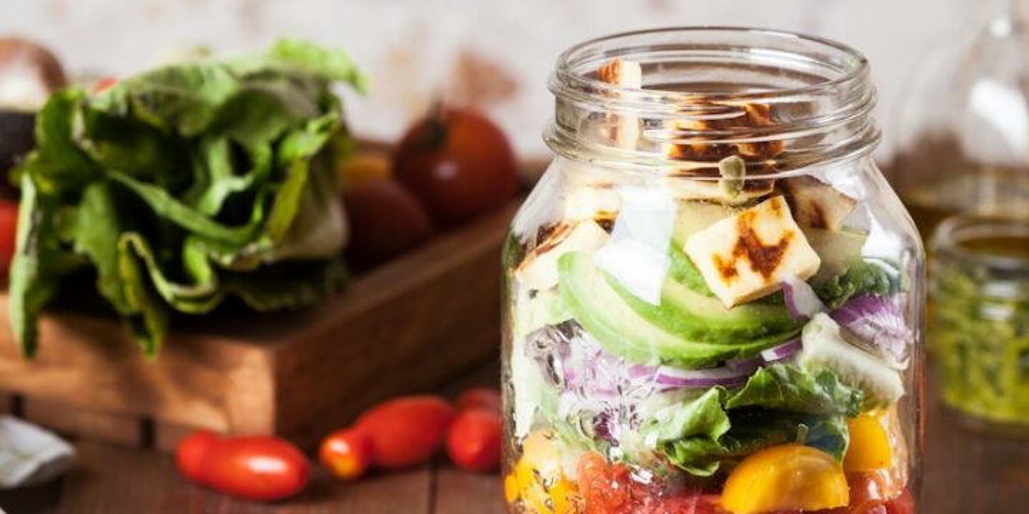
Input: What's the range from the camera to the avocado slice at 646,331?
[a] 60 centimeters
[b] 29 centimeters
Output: a
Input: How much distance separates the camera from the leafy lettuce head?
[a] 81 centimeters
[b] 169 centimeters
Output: a
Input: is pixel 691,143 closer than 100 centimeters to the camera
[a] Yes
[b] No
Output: a
